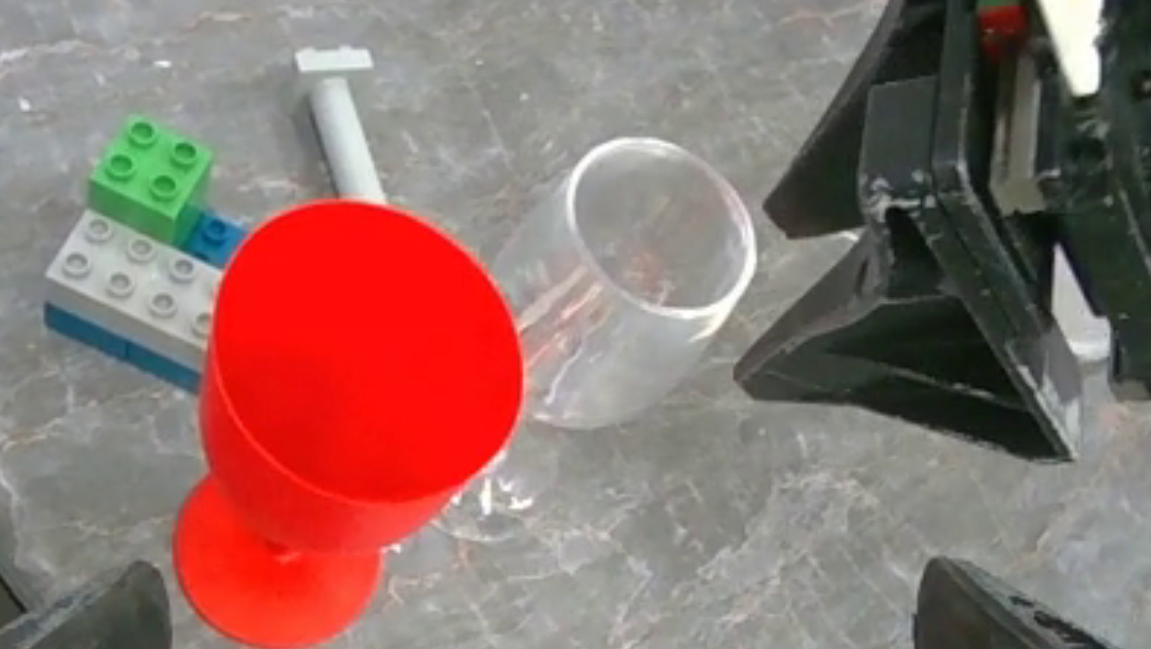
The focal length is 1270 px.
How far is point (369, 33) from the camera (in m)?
0.569
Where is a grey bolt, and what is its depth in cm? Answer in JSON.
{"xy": [334, 62], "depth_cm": 51.7}
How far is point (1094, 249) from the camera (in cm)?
20.3
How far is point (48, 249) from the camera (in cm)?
47.6
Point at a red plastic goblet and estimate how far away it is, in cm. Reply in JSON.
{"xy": [360, 366], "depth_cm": 37.8}
